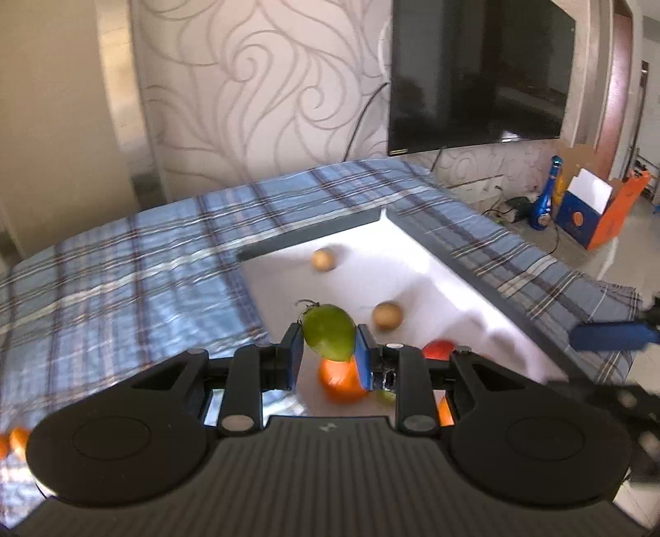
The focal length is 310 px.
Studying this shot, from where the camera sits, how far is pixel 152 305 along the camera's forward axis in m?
0.284

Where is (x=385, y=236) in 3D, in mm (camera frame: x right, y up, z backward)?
(63, 26, -343)

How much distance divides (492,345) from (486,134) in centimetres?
71.7

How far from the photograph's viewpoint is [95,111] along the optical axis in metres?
0.339

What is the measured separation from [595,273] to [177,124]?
140.4 cm

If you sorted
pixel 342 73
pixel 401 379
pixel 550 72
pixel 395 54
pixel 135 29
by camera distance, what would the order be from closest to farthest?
pixel 401 379
pixel 135 29
pixel 395 54
pixel 342 73
pixel 550 72

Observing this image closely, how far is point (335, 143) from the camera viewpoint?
2.116 feet

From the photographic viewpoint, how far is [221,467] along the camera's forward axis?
4.6 cm

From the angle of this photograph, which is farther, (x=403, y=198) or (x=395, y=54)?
(x=395, y=54)

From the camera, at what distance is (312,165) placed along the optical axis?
2.138 ft

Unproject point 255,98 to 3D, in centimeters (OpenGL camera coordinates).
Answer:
(-13.8, 30.2, -51.1)

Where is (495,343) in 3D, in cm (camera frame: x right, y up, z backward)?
(14.3, -7.2, -23.2)

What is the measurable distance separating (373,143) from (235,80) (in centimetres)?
34.9

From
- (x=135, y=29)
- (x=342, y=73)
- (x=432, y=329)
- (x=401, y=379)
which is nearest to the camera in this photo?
(x=401, y=379)

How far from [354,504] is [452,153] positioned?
927 mm

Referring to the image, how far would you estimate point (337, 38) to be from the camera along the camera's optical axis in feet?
1.644

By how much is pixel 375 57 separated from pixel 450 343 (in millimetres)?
611

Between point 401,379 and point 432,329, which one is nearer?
point 401,379

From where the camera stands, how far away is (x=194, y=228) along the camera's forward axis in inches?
15.24

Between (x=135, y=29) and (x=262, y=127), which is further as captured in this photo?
(x=262, y=127)

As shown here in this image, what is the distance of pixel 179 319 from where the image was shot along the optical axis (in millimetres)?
270

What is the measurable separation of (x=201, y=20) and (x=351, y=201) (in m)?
0.412

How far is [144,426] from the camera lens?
0.173 feet
